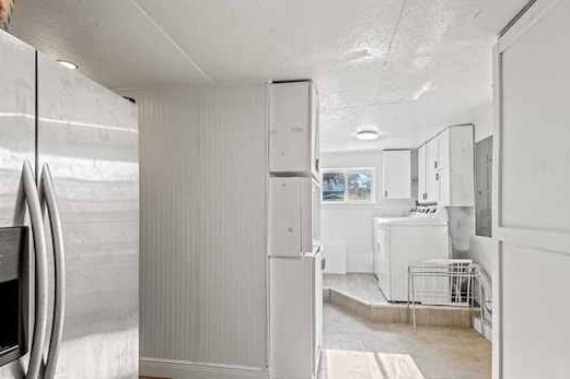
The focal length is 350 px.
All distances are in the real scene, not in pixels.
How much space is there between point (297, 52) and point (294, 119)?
51 centimetres

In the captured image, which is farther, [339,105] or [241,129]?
[339,105]

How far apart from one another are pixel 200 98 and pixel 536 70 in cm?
192

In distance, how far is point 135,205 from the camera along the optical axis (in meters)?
1.35

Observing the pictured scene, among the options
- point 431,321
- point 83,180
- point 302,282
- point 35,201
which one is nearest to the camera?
point 35,201

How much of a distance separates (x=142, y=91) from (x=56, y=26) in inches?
35.1

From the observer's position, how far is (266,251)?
93.3 inches

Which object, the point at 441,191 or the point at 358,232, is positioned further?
the point at 358,232

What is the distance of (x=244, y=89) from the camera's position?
8.01ft

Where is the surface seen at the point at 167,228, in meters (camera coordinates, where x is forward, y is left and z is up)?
(2.49, 0.85, -0.29)

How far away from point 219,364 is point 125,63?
81.0 inches

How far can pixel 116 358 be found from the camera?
1179 mm

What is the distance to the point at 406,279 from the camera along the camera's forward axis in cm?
391

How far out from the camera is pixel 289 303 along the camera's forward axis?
7.71 ft

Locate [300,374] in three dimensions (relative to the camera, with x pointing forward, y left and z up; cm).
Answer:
(230, -10, -125)

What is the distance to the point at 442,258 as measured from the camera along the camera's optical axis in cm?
392

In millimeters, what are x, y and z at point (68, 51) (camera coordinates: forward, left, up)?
(1950, 1205, 763)

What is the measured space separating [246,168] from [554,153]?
5.46ft

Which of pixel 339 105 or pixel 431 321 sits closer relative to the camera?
pixel 339 105

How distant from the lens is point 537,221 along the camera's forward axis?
1.49 m

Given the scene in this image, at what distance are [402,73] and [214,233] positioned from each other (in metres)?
1.64

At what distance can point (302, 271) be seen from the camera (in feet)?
7.71

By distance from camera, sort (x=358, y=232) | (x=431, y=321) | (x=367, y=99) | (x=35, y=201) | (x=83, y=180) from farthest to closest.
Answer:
(x=358, y=232) → (x=431, y=321) → (x=367, y=99) → (x=83, y=180) → (x=35, y=201)
